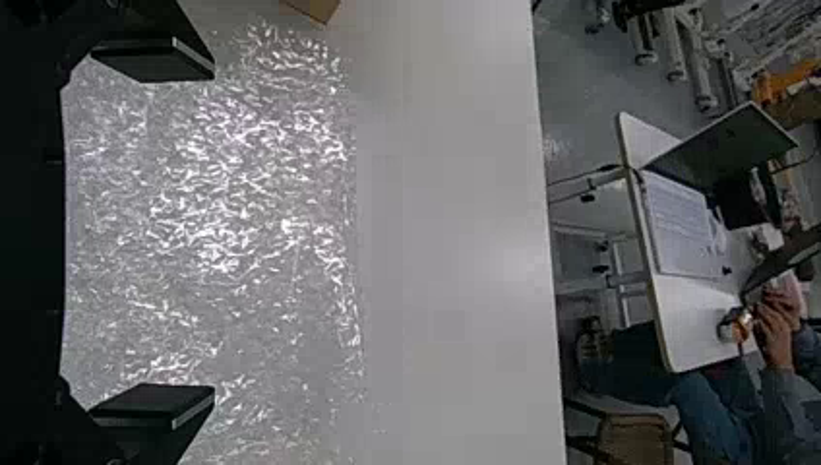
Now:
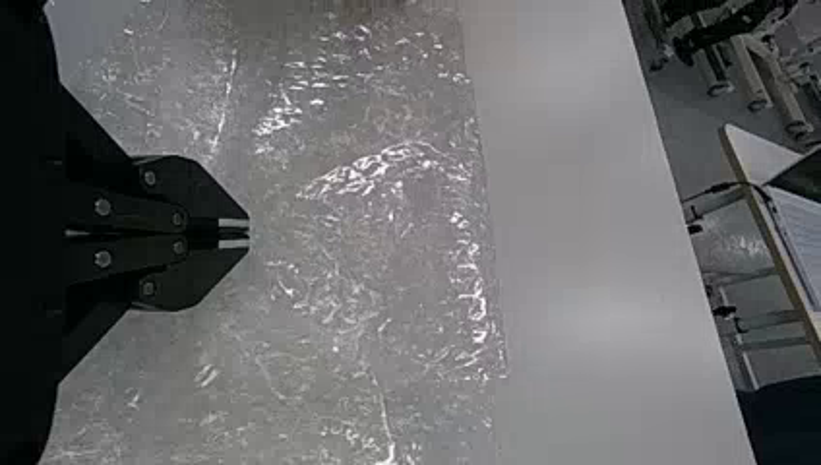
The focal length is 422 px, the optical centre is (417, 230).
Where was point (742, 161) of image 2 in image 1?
[628, 147]
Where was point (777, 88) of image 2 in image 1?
[695, 60]
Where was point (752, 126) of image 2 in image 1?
[667, 97]
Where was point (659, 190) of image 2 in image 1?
[530, 187]
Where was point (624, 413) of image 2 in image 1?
[468, 358]
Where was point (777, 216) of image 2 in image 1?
[645, 195]
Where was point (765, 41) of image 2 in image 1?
[692, 14]
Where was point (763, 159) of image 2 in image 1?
[646, 145]
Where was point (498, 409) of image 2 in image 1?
[373, 357]
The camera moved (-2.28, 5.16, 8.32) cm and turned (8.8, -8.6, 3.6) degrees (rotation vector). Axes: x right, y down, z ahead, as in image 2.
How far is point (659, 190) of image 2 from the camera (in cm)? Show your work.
In image 1: (530, 187)
Lens distortion: small
Without the rotation = (530, 187) rotated by (-8.8, 8.6, -3.6) degrees = (599, 242)
Parallax in x = 599 - 659 = -60 px
Pixels from centre = 599 - 417 = 182 px
Depth = (focal length × move right - pixels from centre × move ahead) / parallax = (422 × (-2.28) - 182 × 8.32) / (-60) = (-962.16 - 1514.24) / (-60) = -2476.4 / (-60) = 41.3 cm
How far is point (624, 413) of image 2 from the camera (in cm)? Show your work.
In image 1: (468, 358)
Lens distortion: small
Without the rotation = (468, 358) rotated by (-8.8, 8.6, -3.6) degrees = (550, 433)
Parallax in x = 550 - 624 = -74 px
Pixels from centre = 550 - 417 = 133 px
Depth = (focal length × move right - pixels from centre × move ahead) / parallax = (422 × (-2.28) - 133 × 8.32) / (-74) = (-962.16 - 1106.56) / (-74) = -2068.72 / (-74) = 28.0 cm
